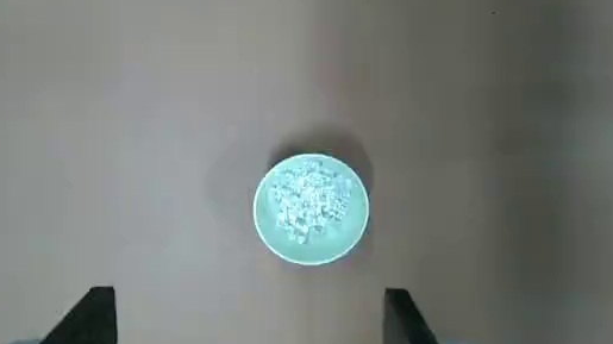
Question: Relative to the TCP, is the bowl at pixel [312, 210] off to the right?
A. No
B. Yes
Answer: B.

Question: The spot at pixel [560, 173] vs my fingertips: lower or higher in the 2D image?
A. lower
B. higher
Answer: B.

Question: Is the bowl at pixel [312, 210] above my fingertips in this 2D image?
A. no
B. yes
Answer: B.

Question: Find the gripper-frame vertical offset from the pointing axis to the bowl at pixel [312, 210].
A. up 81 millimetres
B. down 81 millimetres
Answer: B.

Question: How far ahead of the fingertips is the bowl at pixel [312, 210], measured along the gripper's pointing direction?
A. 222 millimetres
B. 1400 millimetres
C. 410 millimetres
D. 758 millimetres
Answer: C.

